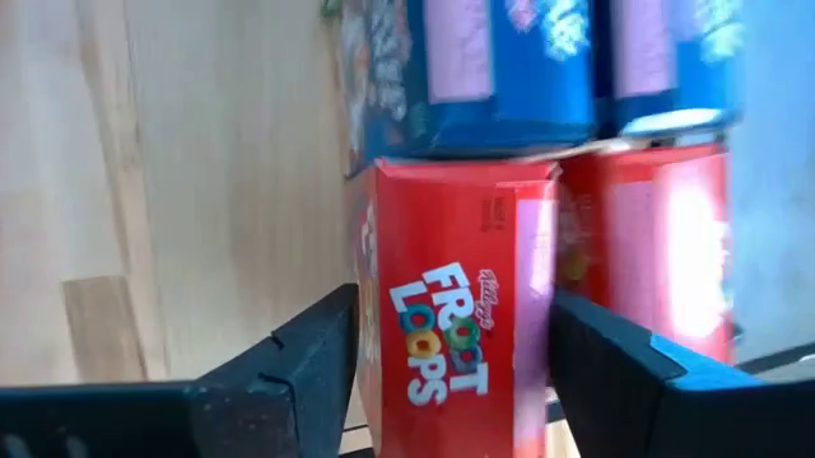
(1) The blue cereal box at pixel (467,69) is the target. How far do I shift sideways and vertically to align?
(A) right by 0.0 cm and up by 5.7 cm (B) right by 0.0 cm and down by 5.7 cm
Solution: (A)
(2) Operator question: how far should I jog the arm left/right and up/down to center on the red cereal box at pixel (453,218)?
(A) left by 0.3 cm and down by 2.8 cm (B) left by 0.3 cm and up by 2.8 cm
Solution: (B)
